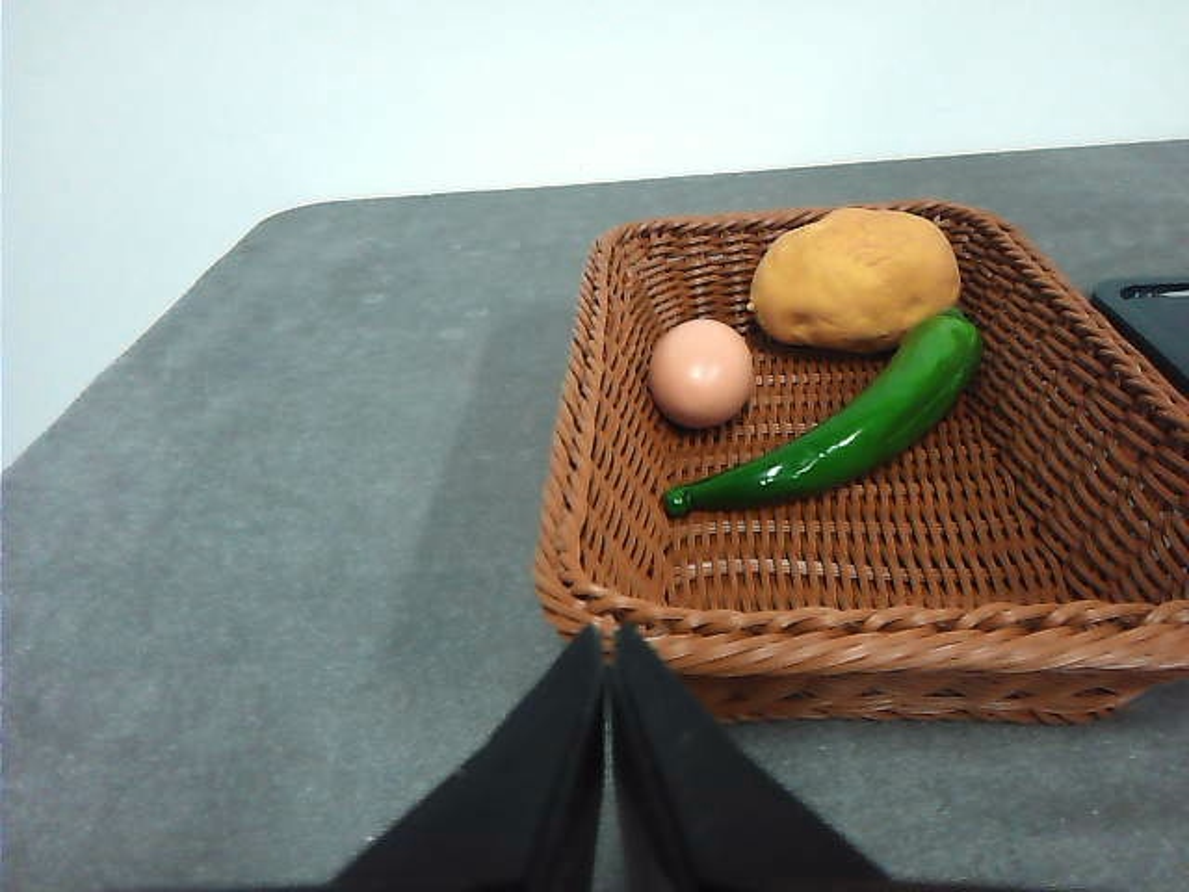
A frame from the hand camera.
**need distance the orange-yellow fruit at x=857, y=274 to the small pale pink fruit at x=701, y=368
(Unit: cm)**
8.6 cm

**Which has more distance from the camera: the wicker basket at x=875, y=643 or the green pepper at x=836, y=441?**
the green pepper

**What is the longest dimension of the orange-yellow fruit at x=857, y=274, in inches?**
3.6 in

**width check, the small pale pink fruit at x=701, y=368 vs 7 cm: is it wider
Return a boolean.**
false

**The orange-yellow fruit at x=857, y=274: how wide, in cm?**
6.4 cm

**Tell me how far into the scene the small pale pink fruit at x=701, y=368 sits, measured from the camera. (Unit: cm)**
33.7 cm

